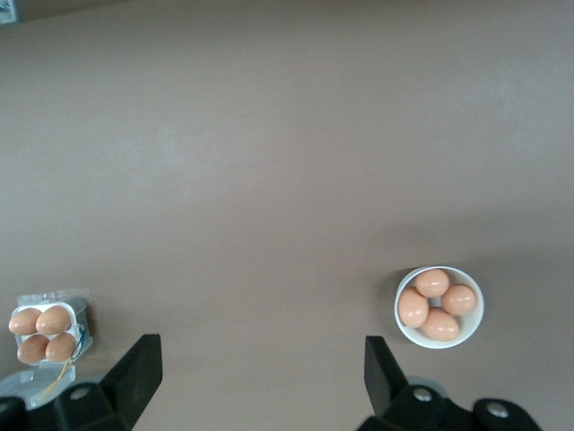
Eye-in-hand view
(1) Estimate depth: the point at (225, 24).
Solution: 498 mm
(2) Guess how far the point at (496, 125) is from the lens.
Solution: 485 mm
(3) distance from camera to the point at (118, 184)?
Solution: 540 mm
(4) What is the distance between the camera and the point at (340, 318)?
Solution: 536 mm
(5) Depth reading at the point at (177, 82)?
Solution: 513 mm
